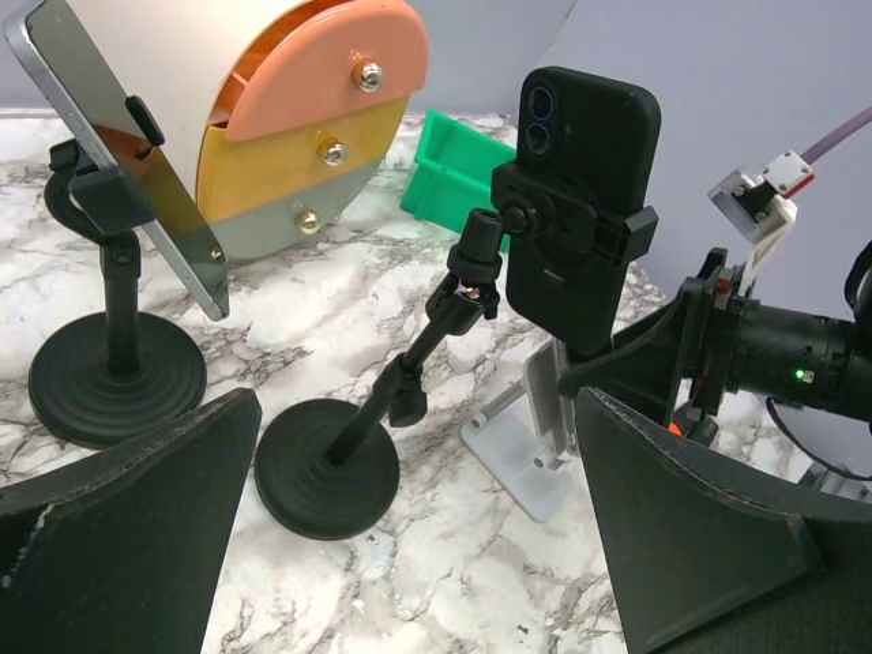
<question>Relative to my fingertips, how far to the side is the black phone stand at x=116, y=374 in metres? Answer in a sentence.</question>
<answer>The sideways correction needed to align the end effector with the black phone stand at x=116, y=374 is 0.222 m to the left.</answer>
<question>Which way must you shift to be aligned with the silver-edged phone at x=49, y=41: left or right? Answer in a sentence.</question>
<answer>Aligning the TCP with the silver-edged phone at x=49, y=41 requires a shift to the left.</answer>
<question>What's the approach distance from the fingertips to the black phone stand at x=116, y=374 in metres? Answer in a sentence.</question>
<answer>Ignoring sideways offset, the black phone stand at x=116, y=374 is ahead of the fingertips along the gripper's pointing direction by 0.137 m.</answer>
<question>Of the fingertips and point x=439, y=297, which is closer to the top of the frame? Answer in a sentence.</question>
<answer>Point x=439, y=297 is nearer the top of the frame than the fingertips.</answer>
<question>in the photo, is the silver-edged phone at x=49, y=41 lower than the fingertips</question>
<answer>No.</answer>
